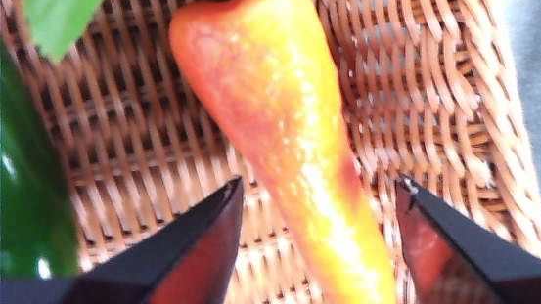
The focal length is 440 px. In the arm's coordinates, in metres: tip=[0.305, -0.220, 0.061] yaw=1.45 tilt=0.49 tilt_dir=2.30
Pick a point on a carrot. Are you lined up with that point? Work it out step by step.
Carrot: pixel (279, 130)
Going straight down, the gripper lands at: (282, 180)
Gap right in the picture ≈ -0.012 m
Gap up in the picture ≈ 0.022 m
Picture right, in the arm's axes = (cos(yaw), sin(yaw)) = (cos(1.45), sin(1.45)) = (0.121, 0.993)
Picture up, in the arm's axes = (-sin(yaw), cos(yaw)) = (-0.993, 0.121)
Move = gap right × picture right + gap up × picture up = -0.012 × (0.121, 0.993) + 0.022 × (-0.993, 0.121) = (-0.023, -0.009) m
New position = tip + move = (0.305, -0.220) + (-0.023, -0.009) = (0.282, -0.229) m
Distance to move = √((-0.023)² + (-0.009)²) = 0.025 m
Lined up (within 0.02 m)? 0.025 ≥ 0.02, so no
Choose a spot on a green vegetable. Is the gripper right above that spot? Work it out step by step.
Green vegetable: pixel (30, 198)
Going straight down, the gripper lands at: (282, 180)
Gap right in the picture ≈ -0.073 m
Gap up in the picture ≈ 0.005 m (measured parallel to the ground, though from here the point appears below the landing spot)
Picture right, in the arm's axes = (cos(yaw), sin(yaw)) = (cos(1.45), sin(1.45)) = (0.121, 0.993)
Picture up, in the arm's axes = (-sin(yaw), cos(yaw)) = (-0.993, 0.121)
Move = gap right × picture right + gap up × picture up = -0.073 × (0.121, 0.993) + 0.005 × (-0.993, 0.121) = (-0.014, -0.072) m
New position = tip + move = (0.305, -0.220) + (-0.014, -0.072) = (0.291, -0.292) m
Distance to move = √((-0.014)² + (-0.072)²) = 0.073 m
Lined up (within 0.02 m)? 0.073 ≥ 0.02, so no
